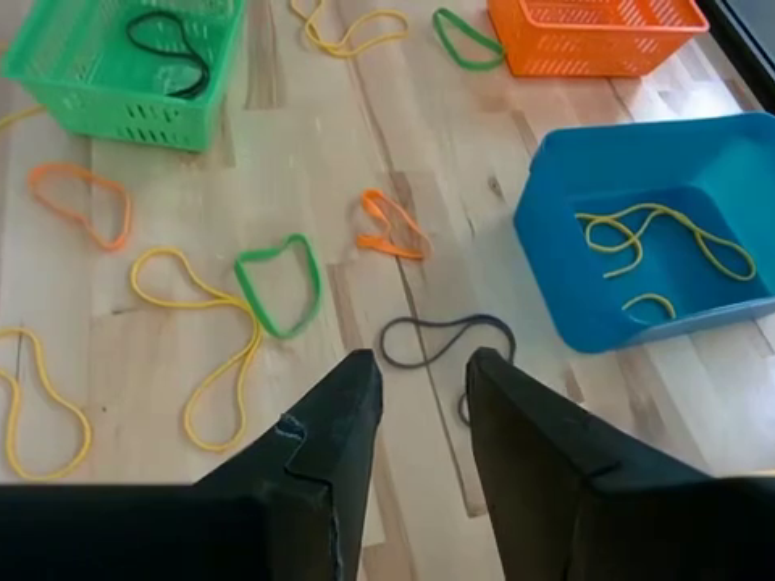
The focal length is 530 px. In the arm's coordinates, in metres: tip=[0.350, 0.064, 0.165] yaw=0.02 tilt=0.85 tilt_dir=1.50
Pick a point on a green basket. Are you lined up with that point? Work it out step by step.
Green basket: pixel (65, 65)
Going straight down, the gripper lands at: (363, 487)
Offset right in the image ~ -0.198 m
Offset up in the image ~ 0.246 m
Image right, in the arm's axes = (cos(yaw), sin(yaw)) = (cos(0.02), sin(0.02)) = (1.000, 0.020)
Image up, in the arm's axes = (-sin(yaw), cos(yaw)) = (-0.020, 1.000)
Move = offset right * image right + offset up * image up = -0.198 * (1.000, 0.020) + 0.246 * (-0.020, 1.000) = (-0.203, 0.242) m
Goal = tip + move = (0.350, 0.064) + (-0.203, 0.242) = (0.147, 0.306) m
Distance to move = sqrt((-0.203)**2 + 0.242**2) = 0.316 m
Lined up (within 0.02 m)? 0.316 >= 0.02, so no
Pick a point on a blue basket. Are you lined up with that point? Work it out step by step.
Blue basket: pixel (725, 168)
Going straight down, the gripper lands at: (363, 487)
Offset right in the image ~ 0.254 m
Offset up in the image ~ 0.216 m
Image right, in the arm's axes = (cos(yaw), sin(yaw)) = (cos(0.02), sin(0.02)) = (1.000, 0.020)
Image up, in the arm's axes = (-sin(yaw), cos(yaw)) = (-0.020, 1.000)
Move = offset right * image right + offset up * image up = 0.254 * (1.000, 0.020) + 0.216 * (-0.020, 1.000) = (0.250, 0.221) m
Goal = tip + move = (0.350, 0.064) + (0.250, 0.221) = (0.600, 0.285) m
Distance to move = sqrt(0.250**2 + 0.221**2) = 0.334 m
Lined up (within 0.02 m)? 0.334 >= 0.02, so no
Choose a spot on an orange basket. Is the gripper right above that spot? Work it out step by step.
Orange basket: pixel (570, 37)
Going straight down, the gripper lands at: (363, 487)
Offset right in the image ~ 0.143 m
Offset up in the image ~ 0.305 m
Image right, in the arm's axes = (cos(yaw), sin(yaw)) = (cos(0.02), sin(0.02)) = (1.000, 0.020)
Image up, in the arm's axes = (-sin(yaw), cos(yaw)) = (-0.020, 1.000)
Move = offset right * image right + offset up * image up = 0.143 * (1.000, 0.020) + 0.305 * (-0.020, 1.000) = (0.137, 0.308) m
Goal = tip + move = (0.350, 0.064) + (0.137, 0.308) = (0.487, 0.372) m
Distance to move = sqrt(0.137**2 + 0.308**2) = 0.337 m
Lined up (within 0.02 m)? 0.337 >= 0.02, so no
